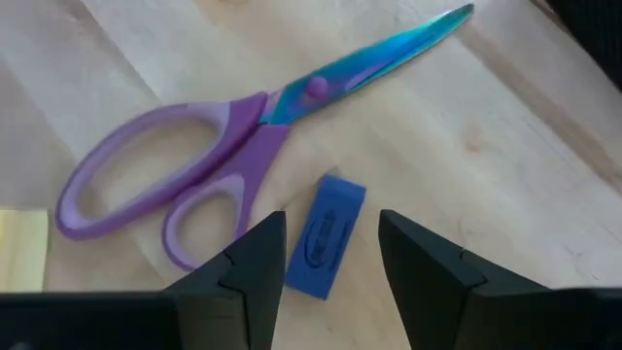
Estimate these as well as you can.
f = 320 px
Question for the scene: gripper goes 0.07 m ahead in its facing direction — is the purple-handled scissors at column 224, row 156 still beyond it?
No
TCP to the small blue-purple block at column 326, row 242, side/vertical/depth components? (Unit: metres) Roughly is fine. Reply in plain English.
0.00 m to the left, 0.02 m down and 0.02 m forward.
Shift needed to aim at the purple-handled scissors at column 224, row 156, excluding any forward motion? (Unit: metres) Roughly is fine. Reply in plain English.
Shift 0.05 m to the left and 0.02 m up.
